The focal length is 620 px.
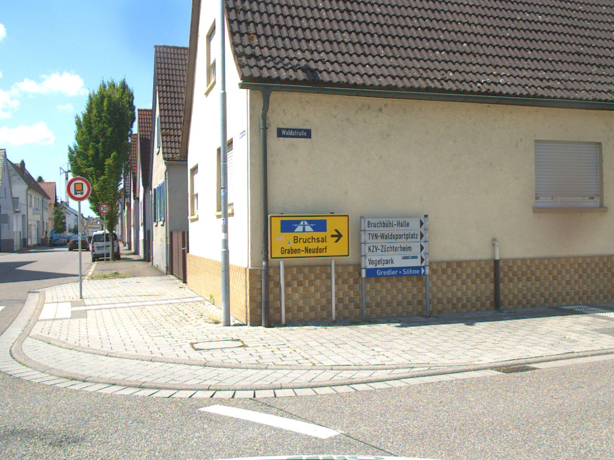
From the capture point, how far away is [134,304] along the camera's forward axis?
14.0m

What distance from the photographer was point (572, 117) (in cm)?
1226

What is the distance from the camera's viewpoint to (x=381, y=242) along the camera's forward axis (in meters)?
10.7

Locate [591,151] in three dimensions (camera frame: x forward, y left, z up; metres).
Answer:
(12.47, -5.71, 1.51)

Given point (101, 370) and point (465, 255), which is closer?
point (101, 370)

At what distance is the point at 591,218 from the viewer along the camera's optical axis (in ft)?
40.6

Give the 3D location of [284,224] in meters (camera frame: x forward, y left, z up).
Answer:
(10.03, 0.36, 0.08)

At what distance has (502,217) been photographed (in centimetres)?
1168

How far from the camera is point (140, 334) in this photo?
31.3 ft

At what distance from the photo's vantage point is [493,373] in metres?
7.22

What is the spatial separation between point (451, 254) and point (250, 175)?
3971mm

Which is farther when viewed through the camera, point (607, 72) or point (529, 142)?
point (607, 72)

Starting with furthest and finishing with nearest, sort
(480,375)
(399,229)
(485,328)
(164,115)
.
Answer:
1. (164,115)
2. (399,229)
3. (485,328)
4. (480,375)

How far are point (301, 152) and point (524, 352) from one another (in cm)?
461

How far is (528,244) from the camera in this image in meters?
11.9

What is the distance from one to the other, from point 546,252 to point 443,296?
2419 mm

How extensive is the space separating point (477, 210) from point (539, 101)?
2.27 m

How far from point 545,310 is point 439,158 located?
10.8 ft

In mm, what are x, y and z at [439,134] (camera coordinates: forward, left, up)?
(11243, -2402, 1649)

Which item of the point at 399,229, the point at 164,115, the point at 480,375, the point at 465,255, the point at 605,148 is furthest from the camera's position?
the point at 164,115

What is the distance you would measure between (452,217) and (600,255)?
343 centimetres

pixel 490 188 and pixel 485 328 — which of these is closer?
pixel 485 328

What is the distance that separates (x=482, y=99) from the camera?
1109cm
